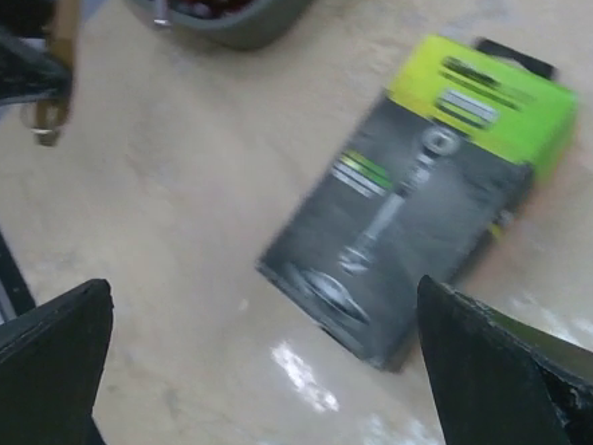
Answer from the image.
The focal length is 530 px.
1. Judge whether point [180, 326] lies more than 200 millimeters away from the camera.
yes
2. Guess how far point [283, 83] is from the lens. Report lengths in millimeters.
451
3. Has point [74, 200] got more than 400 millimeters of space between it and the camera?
yes
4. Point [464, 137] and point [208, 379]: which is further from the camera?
point [208, 379]
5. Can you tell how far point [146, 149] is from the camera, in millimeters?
490
